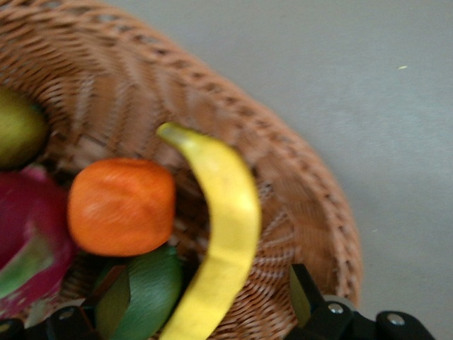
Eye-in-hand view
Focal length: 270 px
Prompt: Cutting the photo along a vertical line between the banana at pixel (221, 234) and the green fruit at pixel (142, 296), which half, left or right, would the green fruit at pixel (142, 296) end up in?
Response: left

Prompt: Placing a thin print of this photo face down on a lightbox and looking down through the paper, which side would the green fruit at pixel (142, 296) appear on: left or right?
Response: right

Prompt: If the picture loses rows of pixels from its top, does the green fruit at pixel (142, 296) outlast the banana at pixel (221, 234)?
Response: yes

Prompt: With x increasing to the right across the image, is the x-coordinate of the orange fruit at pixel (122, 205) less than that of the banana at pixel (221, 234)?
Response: yes

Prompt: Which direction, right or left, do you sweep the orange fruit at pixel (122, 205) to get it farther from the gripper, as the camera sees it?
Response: left

